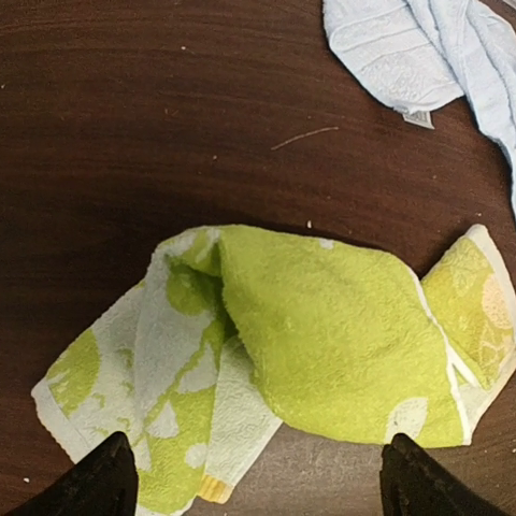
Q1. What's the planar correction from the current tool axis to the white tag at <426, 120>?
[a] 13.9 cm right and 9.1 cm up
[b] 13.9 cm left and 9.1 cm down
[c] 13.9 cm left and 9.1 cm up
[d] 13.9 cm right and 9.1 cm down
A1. [a]

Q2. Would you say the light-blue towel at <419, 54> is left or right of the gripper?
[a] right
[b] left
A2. [a]

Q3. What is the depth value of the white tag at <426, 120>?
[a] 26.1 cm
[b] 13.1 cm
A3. [a]

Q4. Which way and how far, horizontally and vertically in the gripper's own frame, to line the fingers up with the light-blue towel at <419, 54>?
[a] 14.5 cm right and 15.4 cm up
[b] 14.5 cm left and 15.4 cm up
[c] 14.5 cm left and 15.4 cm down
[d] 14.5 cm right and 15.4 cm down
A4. [a]

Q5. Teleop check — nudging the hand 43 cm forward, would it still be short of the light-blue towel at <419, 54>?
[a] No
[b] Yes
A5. [a]

